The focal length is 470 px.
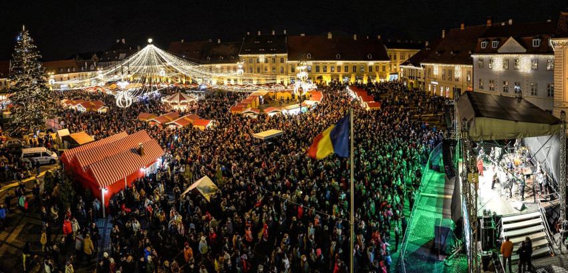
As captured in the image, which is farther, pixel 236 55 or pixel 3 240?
pixel 236 55

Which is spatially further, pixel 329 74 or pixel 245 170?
pixel 329 74

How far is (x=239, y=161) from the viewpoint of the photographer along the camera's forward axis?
70.3 ft

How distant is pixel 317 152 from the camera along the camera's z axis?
419 inches

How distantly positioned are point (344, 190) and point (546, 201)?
6245 mm

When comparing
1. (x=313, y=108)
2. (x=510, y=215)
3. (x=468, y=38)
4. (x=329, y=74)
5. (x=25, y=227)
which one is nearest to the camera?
(x=510, y=215)

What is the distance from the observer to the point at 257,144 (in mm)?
25125

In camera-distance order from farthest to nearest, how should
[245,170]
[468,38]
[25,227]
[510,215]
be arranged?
[468,38], [245,170], [25,227], [510,215]

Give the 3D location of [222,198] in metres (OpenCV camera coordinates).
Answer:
(-2.12, 2.12, 16.16)

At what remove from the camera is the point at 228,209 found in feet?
48.9

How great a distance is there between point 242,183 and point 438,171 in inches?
368

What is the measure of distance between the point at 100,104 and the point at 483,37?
32132mm

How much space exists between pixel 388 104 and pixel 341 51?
34.4 meters

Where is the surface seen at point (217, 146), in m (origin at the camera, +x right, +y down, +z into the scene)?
(-3.37, 0.53, 23.86)

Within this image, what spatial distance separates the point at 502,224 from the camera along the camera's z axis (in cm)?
1226

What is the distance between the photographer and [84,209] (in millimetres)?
16047

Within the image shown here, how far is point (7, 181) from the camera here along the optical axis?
71.0 ft

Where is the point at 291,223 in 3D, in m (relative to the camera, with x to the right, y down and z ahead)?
(0.22, 2.72, 14.70)

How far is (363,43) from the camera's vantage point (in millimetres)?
72062

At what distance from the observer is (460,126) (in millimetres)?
13633

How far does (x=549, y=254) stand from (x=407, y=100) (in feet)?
92.5

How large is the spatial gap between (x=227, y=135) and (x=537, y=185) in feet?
54.6

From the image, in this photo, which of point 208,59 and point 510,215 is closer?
point 510,215
